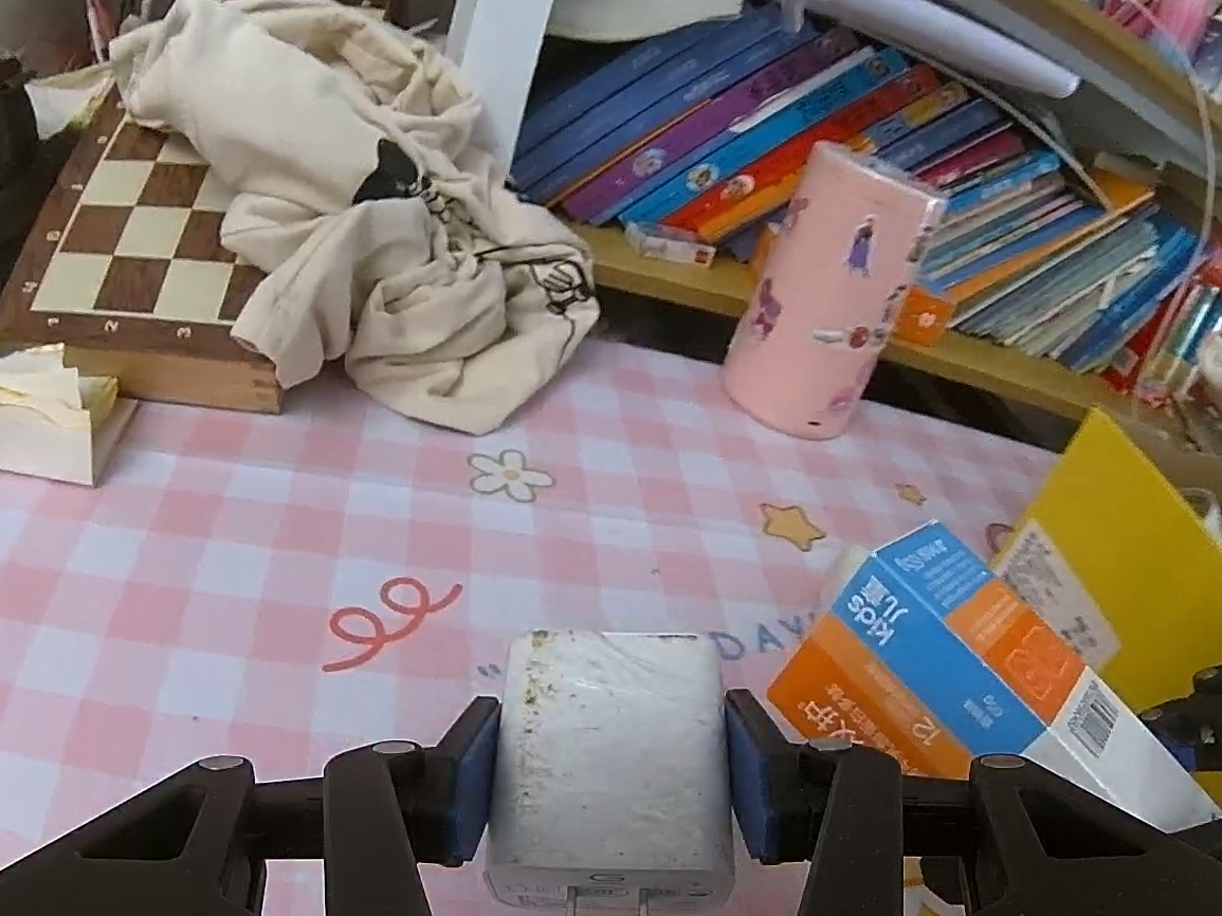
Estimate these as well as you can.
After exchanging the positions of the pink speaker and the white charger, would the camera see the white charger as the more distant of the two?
yes
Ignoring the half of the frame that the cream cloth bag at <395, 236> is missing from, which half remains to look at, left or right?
left
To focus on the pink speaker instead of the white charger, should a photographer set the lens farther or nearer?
farther
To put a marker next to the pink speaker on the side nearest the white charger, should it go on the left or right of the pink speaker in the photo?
left
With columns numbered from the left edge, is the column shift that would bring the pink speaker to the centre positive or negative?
negative
